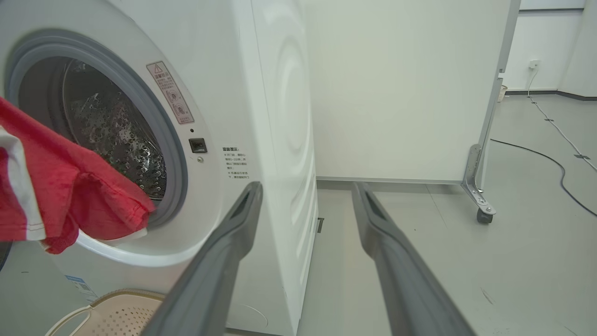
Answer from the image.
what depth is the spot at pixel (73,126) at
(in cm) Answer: Approximately 44.4cm.
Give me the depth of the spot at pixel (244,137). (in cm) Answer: Depth: 27.8cm.
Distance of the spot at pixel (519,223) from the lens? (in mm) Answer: I'd say 760mm.
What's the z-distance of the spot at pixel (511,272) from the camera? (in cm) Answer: About 60.2cm.
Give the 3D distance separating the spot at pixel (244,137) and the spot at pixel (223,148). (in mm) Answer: That's roughly 33mm.
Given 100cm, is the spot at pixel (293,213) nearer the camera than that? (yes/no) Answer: yes
